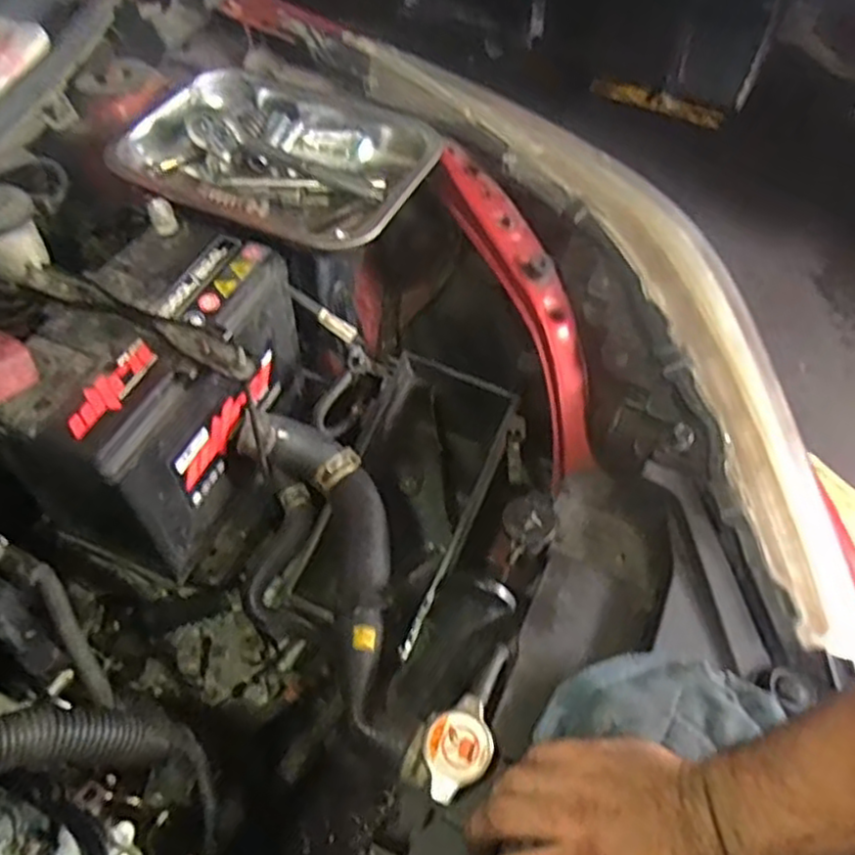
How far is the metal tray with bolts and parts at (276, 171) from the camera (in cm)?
61.9
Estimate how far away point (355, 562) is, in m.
0.52
